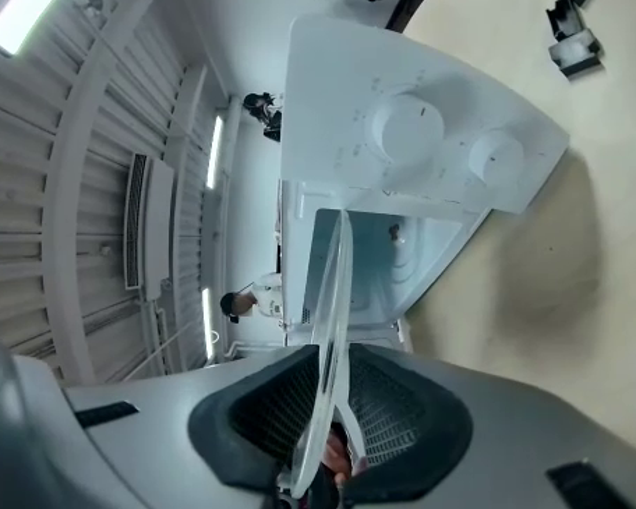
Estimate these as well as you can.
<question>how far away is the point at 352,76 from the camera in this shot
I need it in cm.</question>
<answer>8.6 centimeters</answer>
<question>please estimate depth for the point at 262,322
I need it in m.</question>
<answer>4.209 meters</answer>
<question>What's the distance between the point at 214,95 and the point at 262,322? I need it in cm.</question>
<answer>448.2 centimeters</answer>
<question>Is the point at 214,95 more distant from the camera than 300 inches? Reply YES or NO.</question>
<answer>NO</answer>
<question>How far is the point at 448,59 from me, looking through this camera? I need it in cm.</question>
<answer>7.5 centimeters</answer>
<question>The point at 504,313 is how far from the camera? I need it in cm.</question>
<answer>19.9 centimeters</answer>
